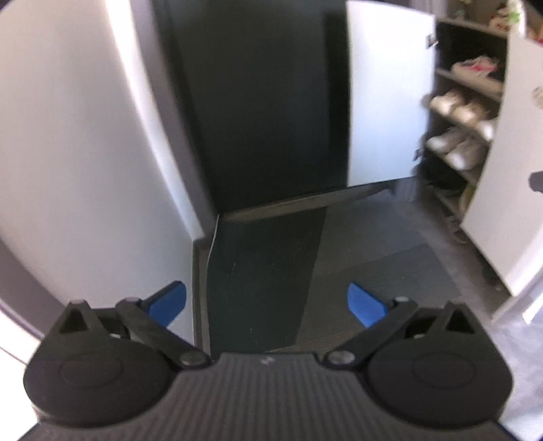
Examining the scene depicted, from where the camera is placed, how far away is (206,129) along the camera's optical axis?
980 mm

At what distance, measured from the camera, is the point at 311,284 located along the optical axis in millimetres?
954

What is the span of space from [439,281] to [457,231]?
0.354 meters

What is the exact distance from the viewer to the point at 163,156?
83.3cm

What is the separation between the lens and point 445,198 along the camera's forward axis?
962 mm

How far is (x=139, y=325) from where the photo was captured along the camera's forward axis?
7.2cm

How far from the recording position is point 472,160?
0.767 metres

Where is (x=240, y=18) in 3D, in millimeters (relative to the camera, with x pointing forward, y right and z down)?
(694, -127, -768)

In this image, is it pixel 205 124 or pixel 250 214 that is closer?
pixel 205 124

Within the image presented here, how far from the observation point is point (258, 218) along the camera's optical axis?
1.241m

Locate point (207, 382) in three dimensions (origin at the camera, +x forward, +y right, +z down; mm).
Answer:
(49, -16, 38)

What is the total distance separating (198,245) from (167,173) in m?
0.366

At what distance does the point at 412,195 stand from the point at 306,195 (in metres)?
0.608

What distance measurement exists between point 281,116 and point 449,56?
2.603ft

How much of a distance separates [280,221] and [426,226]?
746 mm

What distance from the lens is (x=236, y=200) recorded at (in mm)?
1258

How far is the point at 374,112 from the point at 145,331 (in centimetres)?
103.3

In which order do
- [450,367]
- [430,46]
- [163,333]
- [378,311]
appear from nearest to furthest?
1. [450,367]
2. [163,333]
3. [378,311]
4. [430,46]

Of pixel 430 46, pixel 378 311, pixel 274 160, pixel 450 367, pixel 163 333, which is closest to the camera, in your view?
pixel 450 367

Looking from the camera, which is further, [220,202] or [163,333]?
[220,202]

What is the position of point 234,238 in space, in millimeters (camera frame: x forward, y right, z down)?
(1159, -188, 67)

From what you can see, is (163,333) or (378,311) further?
(378,311)

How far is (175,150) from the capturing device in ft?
2.788
